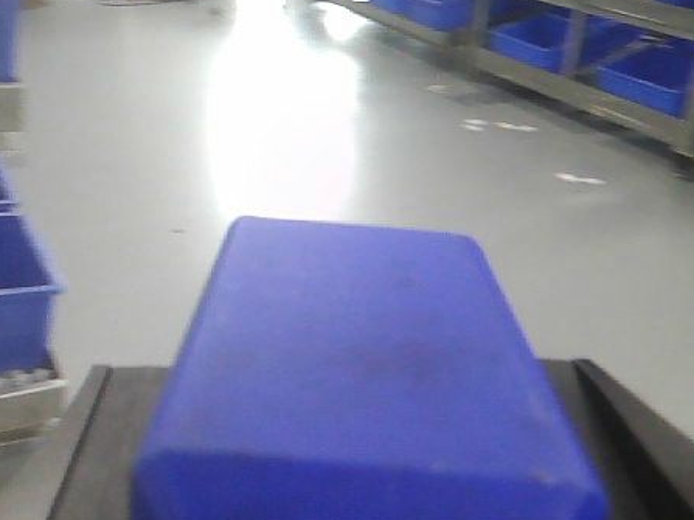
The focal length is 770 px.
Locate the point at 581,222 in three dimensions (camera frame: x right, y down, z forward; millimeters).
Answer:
(754, -122, 2471)

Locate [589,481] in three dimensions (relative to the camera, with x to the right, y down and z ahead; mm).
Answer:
(22, 20, 73)

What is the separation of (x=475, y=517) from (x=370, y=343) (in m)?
0.026

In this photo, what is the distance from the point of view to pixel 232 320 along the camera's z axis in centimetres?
9.3

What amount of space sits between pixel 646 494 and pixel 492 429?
2.6cm

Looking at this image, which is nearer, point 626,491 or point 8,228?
point 626,491

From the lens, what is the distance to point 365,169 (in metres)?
2.784

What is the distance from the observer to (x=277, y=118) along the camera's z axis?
322.9 cm

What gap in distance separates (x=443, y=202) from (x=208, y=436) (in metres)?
2.537

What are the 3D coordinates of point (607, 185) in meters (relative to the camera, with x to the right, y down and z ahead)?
(0.928, -0.267, 2.726)

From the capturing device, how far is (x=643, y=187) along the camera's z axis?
2.721 m

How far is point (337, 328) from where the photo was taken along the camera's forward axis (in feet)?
0.307

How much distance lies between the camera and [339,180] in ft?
8.841

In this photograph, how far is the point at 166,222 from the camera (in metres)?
2.330

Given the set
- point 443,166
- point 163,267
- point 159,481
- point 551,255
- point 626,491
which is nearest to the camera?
point 159,481

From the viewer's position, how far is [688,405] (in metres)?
1.717

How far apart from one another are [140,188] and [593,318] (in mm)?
1482

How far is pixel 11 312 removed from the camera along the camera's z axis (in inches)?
54.92

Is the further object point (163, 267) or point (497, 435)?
point (163, 267)

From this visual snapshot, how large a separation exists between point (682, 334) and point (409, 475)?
6.774 ft

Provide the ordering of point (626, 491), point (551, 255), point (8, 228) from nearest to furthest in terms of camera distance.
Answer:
point (626, 491), point (8, 228), point (551, 255)

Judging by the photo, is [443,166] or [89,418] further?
[443,166]

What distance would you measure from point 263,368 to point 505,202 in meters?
2.575
